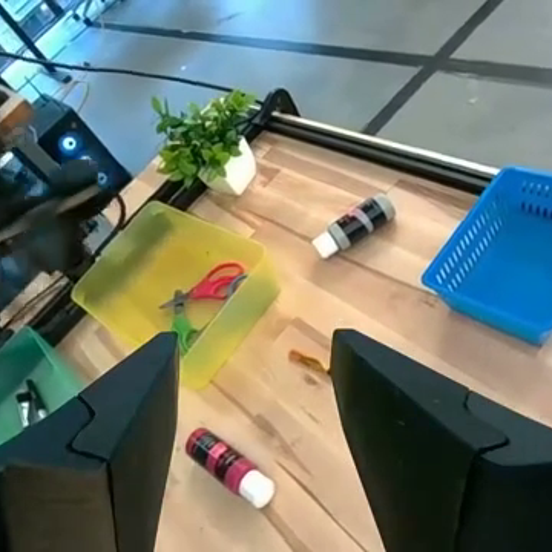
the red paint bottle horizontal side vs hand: Left
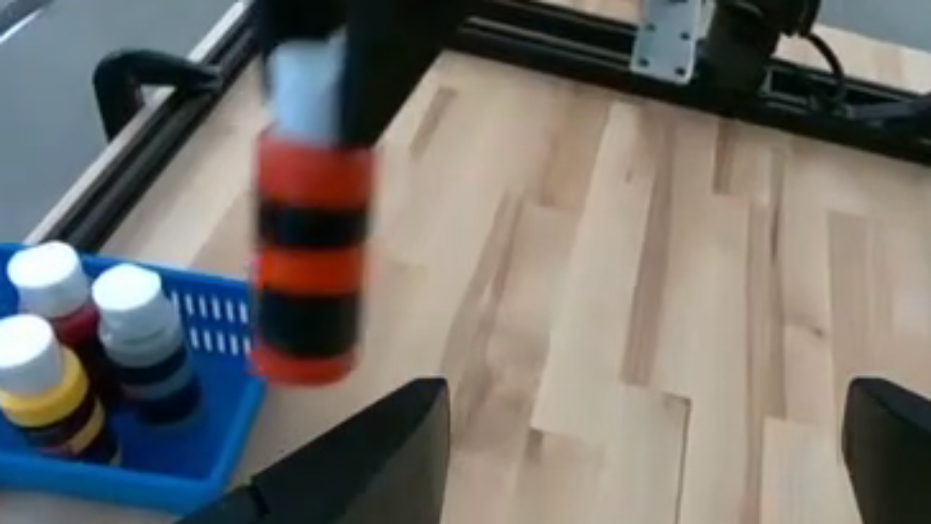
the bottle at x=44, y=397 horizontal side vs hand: Left
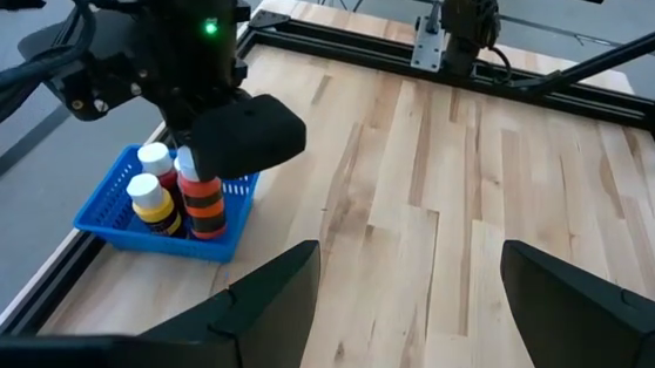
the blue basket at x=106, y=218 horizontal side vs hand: Left
